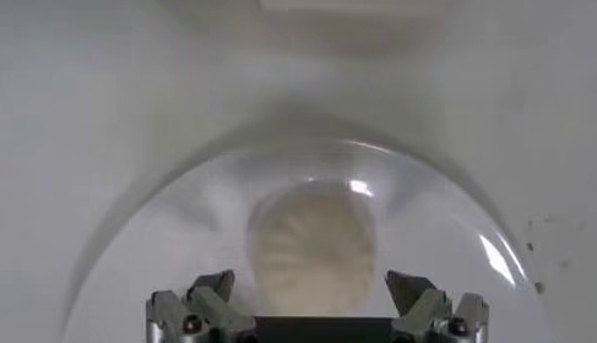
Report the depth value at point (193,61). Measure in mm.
272 millimetres.
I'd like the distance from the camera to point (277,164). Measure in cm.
24.9 centimetres.
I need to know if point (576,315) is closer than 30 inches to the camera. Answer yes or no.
Yes.
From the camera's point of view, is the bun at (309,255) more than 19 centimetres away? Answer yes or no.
Yes.
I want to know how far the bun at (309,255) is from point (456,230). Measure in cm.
10.3 centimetres.
